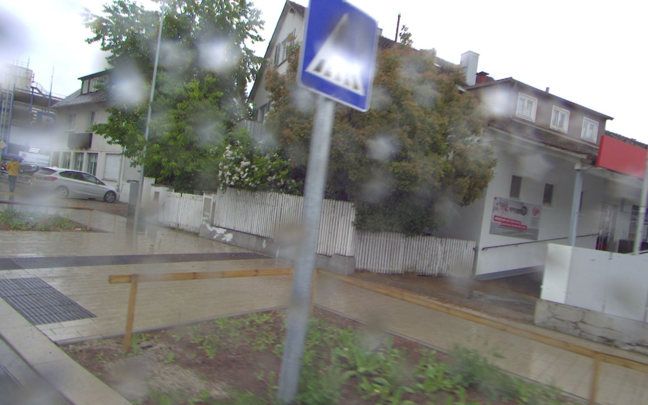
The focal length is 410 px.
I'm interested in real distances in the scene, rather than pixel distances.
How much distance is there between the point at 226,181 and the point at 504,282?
319 inches

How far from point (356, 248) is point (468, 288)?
277 centimetres

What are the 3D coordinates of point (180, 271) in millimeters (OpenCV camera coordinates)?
(-2648, 1230, 7673)

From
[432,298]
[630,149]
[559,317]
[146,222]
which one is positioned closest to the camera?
[559,317]

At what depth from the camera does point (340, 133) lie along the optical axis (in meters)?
8.60

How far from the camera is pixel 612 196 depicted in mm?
15309

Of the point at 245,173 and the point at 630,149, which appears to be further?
the point at 245,173

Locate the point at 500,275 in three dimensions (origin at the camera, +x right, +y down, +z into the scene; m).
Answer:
(5.05, 2.00, 11.40)

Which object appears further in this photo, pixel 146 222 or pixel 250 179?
pixel 146 222

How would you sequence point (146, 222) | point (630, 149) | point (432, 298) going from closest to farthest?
point (432, 298) < point (630, 149) < point (146, 222)

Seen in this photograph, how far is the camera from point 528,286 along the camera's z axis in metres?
10.2

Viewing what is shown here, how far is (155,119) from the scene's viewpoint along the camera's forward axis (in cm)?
1413

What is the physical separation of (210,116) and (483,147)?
10155mm

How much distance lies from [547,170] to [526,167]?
0.95 meters

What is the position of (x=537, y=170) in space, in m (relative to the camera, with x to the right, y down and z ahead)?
(6.34, -0.90, 11.87)

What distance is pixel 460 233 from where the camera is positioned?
11739 millimetres

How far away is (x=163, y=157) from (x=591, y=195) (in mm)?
14346

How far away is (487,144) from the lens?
1124 cm

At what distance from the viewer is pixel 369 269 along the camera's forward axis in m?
9.77

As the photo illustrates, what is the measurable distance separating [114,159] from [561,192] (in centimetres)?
2620

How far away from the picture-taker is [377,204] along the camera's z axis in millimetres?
9269

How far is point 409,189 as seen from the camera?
28.0 feet

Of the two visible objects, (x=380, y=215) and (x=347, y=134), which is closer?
(x=347, y=134)
